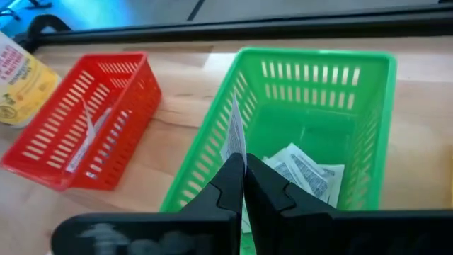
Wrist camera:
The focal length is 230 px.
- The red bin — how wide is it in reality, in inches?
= 5.8
